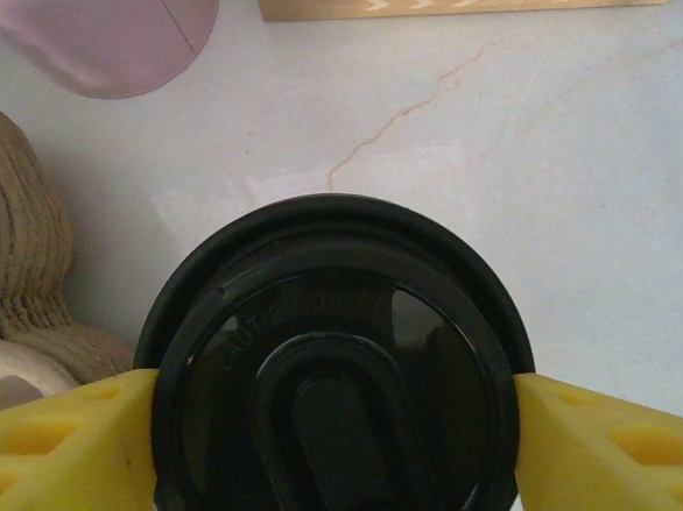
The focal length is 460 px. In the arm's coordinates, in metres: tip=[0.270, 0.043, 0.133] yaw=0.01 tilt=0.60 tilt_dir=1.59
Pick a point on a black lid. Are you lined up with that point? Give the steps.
Black lid: at (338, 347)
Going straight down, the gripper lands at: (338, 395)
Gap right in the image ≈ 0.000 m
Gap up in the image ≈ 0.011 m
Image right, in the arm's axes = (cos(yaw), sin(yaw)) = (cos(0.01), sin(0.01)) = (1.000, 0.010)
Image up, in the arm's axes = (-sin(yaw), cos(yaw)) = (-0.010, 1.000)
Move = gap right · image right + gap up · image up = 0.000 · (1.000, 0.010) + 0.011 · (-0.010, 1.000) = (0.000, 0.011) m
Target = tip + move = (0.270, 0.043) + (0.000, 0.011) = (0.270, 0.054) m
Distance to move = √(0.000² + 0.011²) = 0.011 m
Lined up (within 0.02 m)? 0.011 < 0.02, so yes
